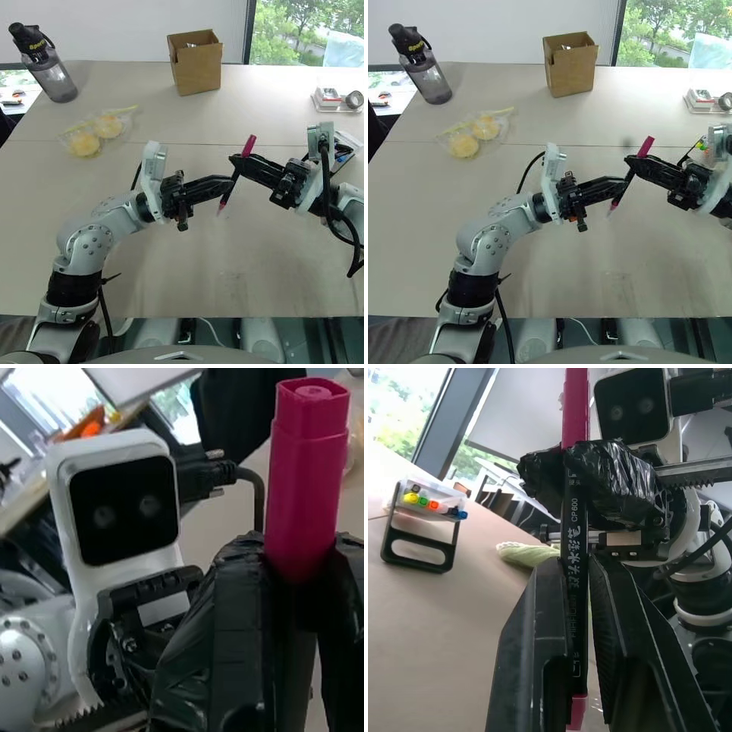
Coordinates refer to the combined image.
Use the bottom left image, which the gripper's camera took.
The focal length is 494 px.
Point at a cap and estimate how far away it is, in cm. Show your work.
Pixel: (308, 478)
Opposite edges: (298, 582), (315, 378)
Apparent size = sqrt((315 - 298)**2 + (582 - 378)**2) = 205 px
Physical size ~ 3.4 cm
Depth = focal length * physical size / apparent size = 494 * 3.4 / 205 = 8.2 cm
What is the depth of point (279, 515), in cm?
8.2
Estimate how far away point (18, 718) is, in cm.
26.7
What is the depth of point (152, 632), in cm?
17.2
